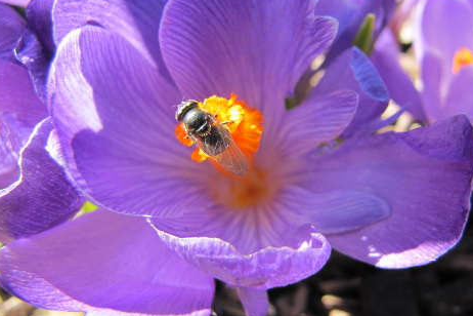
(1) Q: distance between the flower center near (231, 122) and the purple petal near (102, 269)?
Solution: 0.021 m
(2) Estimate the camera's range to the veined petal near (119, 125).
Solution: 0.107 m
